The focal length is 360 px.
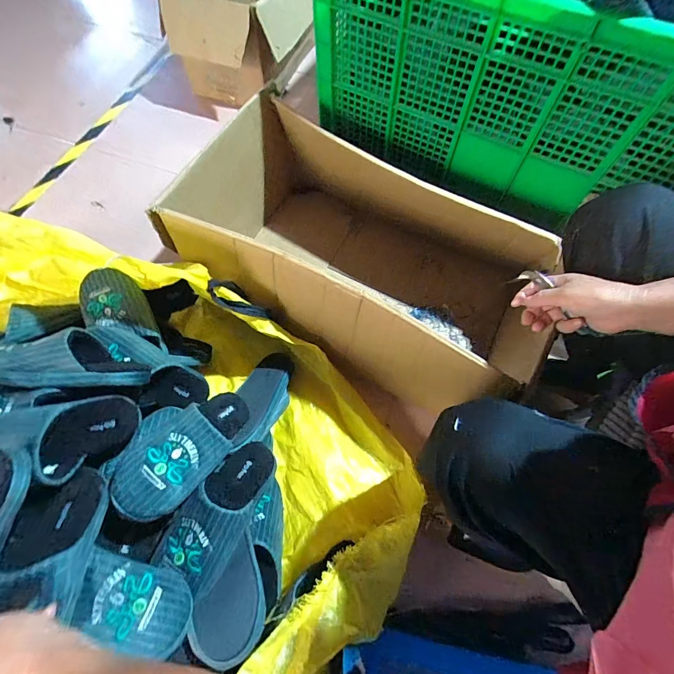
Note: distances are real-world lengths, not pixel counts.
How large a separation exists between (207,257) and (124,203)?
54.5 cm

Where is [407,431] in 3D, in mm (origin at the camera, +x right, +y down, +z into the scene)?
(154, 206, 790)

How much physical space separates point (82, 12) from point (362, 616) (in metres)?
2.914

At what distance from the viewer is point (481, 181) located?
2.626 feet

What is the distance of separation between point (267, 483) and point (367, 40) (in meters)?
0.867

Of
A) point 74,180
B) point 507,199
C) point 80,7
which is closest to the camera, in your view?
point 507,199

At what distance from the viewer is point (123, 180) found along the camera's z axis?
109.2cm

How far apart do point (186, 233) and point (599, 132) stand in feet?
2.549

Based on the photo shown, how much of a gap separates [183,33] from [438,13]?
0.735 m

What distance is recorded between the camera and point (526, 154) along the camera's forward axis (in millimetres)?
728

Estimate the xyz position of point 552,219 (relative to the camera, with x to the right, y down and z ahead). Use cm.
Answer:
(45.8, -24.9, 76.6)

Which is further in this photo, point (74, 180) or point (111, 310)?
point (74, 180)

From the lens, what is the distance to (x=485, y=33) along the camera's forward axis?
61.5 centimetres

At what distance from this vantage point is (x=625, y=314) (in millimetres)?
424

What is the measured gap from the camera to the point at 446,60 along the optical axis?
2.249 feet

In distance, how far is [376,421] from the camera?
75.5 cm

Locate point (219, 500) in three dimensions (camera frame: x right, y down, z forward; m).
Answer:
(-0.189, 0.263, 0.584)

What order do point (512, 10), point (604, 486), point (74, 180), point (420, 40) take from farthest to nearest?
point (74, 180)
point (420, 40)
point (512, 10)
point (604, 486)

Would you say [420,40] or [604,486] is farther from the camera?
[420,40]

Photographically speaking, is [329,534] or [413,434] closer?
[329,534]

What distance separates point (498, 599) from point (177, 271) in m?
0.819

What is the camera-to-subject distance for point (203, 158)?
74.3 cm

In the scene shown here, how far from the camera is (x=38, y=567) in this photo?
40.4cm
